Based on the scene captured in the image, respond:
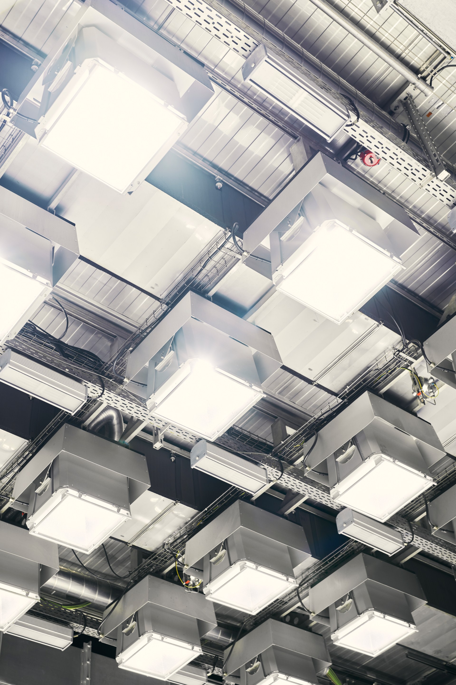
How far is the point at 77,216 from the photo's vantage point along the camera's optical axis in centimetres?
446

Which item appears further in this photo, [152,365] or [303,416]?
[303,416]

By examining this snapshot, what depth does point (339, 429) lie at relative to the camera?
17.9 ft

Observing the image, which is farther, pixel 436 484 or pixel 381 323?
pixel 436 484

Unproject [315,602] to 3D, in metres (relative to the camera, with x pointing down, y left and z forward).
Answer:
(2.65, -0.90, 6.64)

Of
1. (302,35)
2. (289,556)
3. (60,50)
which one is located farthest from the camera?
(289,556)

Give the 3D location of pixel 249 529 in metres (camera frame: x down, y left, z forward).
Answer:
(1.68, -0.19, 5.88)

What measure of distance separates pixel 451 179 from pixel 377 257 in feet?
2.91

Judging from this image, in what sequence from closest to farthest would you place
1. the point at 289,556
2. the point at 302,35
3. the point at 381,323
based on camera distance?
1. the point at 302,35
2. the point at 381,323
3. the point at 289,556

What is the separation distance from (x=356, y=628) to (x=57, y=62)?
18.2ft

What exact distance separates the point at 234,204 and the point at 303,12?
134cm

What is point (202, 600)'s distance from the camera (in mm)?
6566

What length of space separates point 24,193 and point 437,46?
2917 mm

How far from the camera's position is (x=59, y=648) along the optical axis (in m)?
6.58

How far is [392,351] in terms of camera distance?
17.4ft

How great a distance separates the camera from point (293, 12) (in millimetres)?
4152

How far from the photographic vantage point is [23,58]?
4125 millimetres

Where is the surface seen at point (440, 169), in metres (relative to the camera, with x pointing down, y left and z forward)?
(-1.17, -1.44, 4.41)

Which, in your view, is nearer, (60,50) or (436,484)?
(60,50)

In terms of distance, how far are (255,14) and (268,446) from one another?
3592 mm

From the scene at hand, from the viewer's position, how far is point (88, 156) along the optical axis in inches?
147

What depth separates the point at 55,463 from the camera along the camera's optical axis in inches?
204

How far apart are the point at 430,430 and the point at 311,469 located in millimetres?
1074
